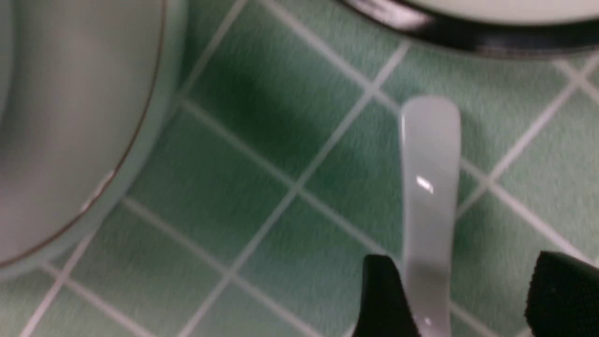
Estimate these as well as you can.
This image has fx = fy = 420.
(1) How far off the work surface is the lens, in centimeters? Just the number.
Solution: 13.9
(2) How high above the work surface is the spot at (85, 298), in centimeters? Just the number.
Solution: 0.0
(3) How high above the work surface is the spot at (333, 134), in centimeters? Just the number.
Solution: 0.0
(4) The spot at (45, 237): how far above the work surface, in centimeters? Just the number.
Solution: 1.9
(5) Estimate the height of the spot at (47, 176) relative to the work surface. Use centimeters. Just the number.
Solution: 1.7
